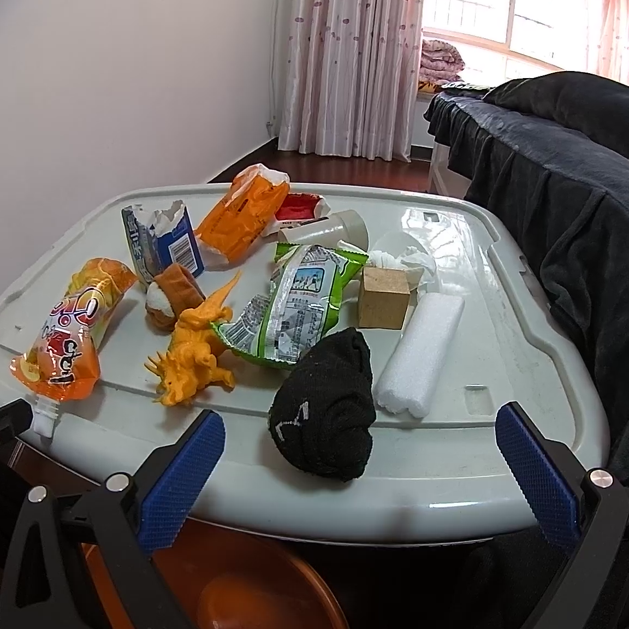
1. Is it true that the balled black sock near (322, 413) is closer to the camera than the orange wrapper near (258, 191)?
yes
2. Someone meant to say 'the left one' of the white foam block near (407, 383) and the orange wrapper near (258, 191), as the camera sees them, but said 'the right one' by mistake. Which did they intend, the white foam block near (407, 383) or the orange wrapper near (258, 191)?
the orange wrapper
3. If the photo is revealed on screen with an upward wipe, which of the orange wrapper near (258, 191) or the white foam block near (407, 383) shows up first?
the white foam block
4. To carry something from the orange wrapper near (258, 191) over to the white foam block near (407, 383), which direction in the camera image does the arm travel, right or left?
right
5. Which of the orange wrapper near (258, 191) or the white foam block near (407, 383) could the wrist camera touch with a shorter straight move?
the white foam block
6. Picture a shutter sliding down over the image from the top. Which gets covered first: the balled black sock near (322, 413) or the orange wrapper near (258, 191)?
the orange wrapper
